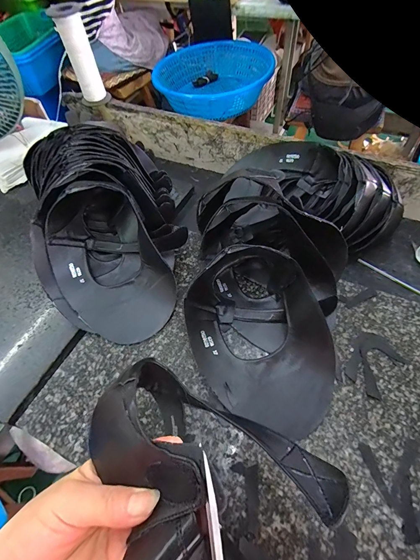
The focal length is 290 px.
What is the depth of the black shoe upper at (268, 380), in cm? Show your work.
Endpoints: (259, 246), (260, 425)
Real size ≈ 21.2 cm
Size in the image = √((260 − 259)² + (425 − 246)²) = 179 px
Distance = focal length × real size / size in the image = 290 × 21.2 / 179 = 34.3 cm
